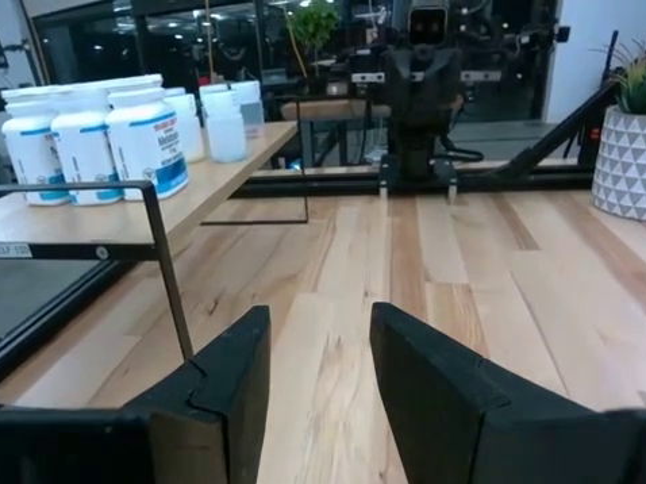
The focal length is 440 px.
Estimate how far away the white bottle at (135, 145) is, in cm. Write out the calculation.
Real span: about 4.6 cm
Opposite edges: (112, 150), (180, 138)
Span in the image = sqrt((180 - 112)^2 + (150 - 138)^2) = 69 px
Depth = focal length * real span / span in the image = 440 * 4.6 / 69 = 29.3 cm
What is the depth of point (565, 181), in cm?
66.1
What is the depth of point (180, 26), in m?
3.951
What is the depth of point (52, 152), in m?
0.306
